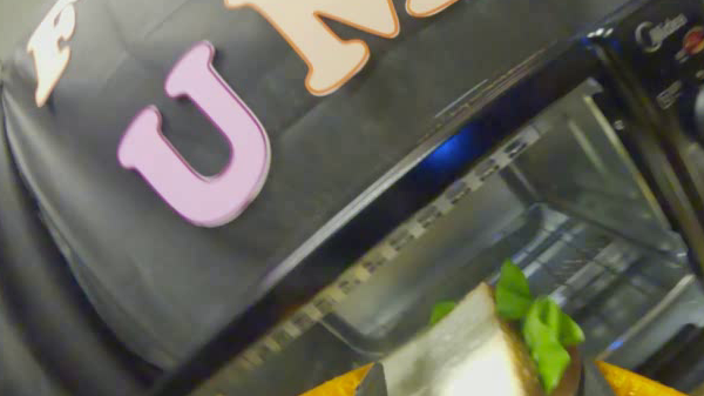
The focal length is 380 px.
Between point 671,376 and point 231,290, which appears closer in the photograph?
point 671,376

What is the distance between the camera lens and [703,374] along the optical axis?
0.115 meters

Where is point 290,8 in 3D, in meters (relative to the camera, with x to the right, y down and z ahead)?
(-0.135, -0.366, 0.590)

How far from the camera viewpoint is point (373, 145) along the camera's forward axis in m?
0.631

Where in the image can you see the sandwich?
(462, 394)

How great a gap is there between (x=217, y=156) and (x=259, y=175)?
3.64 inches

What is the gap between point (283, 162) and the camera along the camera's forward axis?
2.150 ft

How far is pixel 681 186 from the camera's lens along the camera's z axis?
115mm

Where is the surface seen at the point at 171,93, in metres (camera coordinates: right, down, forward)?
(-0.358, -0.219, 0.648)

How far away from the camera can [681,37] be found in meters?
0.096

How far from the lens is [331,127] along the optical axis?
0.632 metres

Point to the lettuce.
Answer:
(543, 329)

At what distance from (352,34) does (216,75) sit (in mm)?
252

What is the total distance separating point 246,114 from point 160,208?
278 millimetres

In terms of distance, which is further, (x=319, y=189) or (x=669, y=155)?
(x=319, y=189)

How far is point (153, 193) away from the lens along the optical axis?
69.8 centimetres

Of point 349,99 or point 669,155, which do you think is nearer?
point 669,155

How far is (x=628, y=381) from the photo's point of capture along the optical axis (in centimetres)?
8.9
